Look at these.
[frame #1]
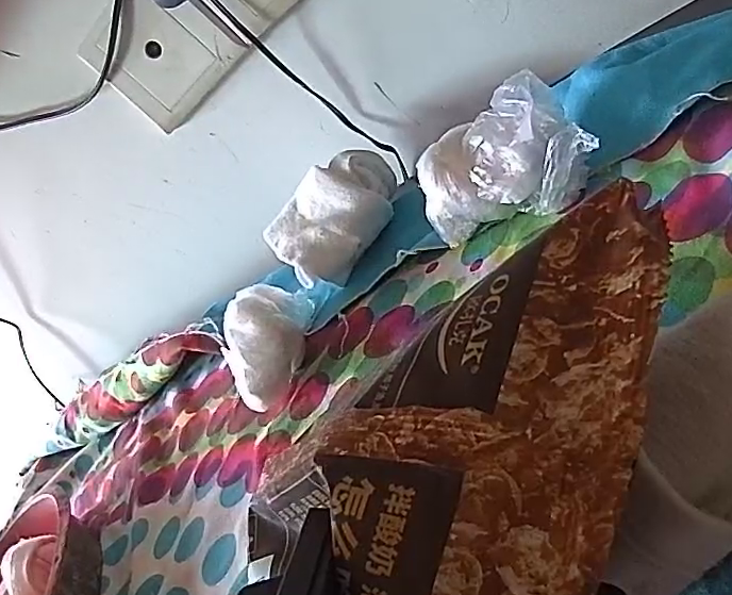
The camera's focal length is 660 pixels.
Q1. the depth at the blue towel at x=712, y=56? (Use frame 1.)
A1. 19.9 cm

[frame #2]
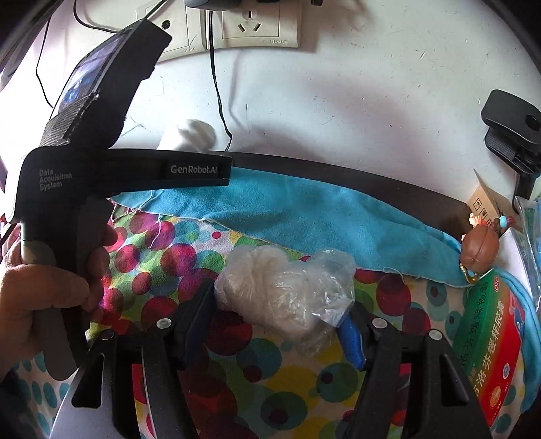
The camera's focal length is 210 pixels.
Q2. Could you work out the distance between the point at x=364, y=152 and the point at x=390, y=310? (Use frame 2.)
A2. 20.6 cm

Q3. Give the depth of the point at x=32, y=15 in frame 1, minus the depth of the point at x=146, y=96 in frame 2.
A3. 12.2 cm

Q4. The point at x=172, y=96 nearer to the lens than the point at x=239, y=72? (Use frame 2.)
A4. Nope

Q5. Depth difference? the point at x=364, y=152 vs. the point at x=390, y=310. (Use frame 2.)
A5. 12.8 cm

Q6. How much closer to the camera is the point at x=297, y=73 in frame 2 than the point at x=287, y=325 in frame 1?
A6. 11.0 cm

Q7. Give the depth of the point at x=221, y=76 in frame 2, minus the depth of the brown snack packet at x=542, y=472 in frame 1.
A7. 12.2 cm

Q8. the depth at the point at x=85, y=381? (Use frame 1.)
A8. 56.5 cm

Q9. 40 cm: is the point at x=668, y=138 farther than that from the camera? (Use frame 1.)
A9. Nope

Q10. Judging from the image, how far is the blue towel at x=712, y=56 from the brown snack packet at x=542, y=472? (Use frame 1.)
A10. 19.0 cm

